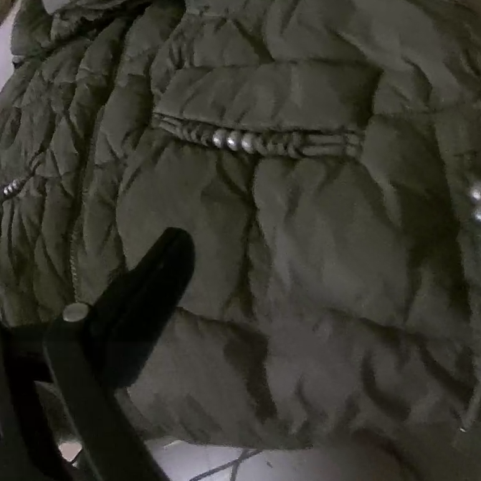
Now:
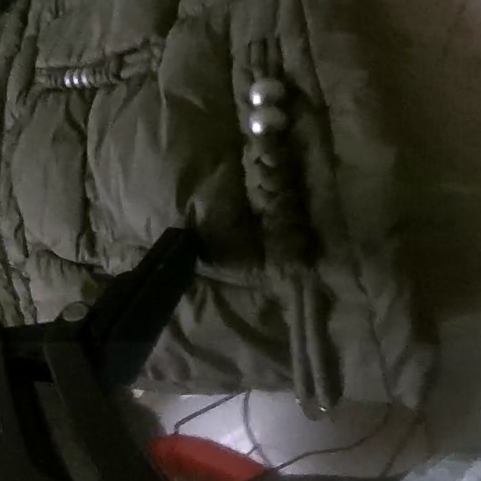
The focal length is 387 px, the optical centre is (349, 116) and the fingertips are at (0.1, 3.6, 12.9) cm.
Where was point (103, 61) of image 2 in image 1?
[277, 133]
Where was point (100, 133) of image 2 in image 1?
[290, 201]
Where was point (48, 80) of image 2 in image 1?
[182, 131]
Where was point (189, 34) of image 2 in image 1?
[397, 132]
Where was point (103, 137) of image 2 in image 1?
[296, 206]
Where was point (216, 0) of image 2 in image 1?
[417, 108]
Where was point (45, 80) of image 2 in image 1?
[174, 130]
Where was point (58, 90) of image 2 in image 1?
[199, 145]
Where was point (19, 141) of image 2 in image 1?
[135, 183]
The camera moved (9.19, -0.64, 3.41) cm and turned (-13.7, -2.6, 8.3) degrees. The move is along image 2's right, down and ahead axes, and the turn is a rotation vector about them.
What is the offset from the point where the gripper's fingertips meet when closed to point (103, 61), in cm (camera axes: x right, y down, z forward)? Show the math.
In image 1: (277, 133)
Lens distortion: too large to triangulate
Depth by eye: about 15.6 cm
Right of the camera: about -11.8 cm
Down from the camera: about -2.7 cm
Offset = (right, down, depth) - fingertips = (-11.8, -2.7, 15.6) - (0.1, 3.6, 12.9) = (-11.9, -6.3, 2.7) cm
If I closed now, would that point be between the fingertips? no
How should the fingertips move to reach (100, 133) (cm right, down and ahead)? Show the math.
In image 1: (290, 201)
Lens distortion: too large to triangulate
Depth by eye: about 14.5 cm
Right of the camera: about -11.1 cm
Down from the camera: about 0.7 cm
Offset = (right, down, depth) - fingertips = (-11.1, 0.7, 14.5) - (0.1, 3.6, 12.9) = (-11.2, -2.9, 1.6) cm
If I closed now, would that point be between the fingertips? no
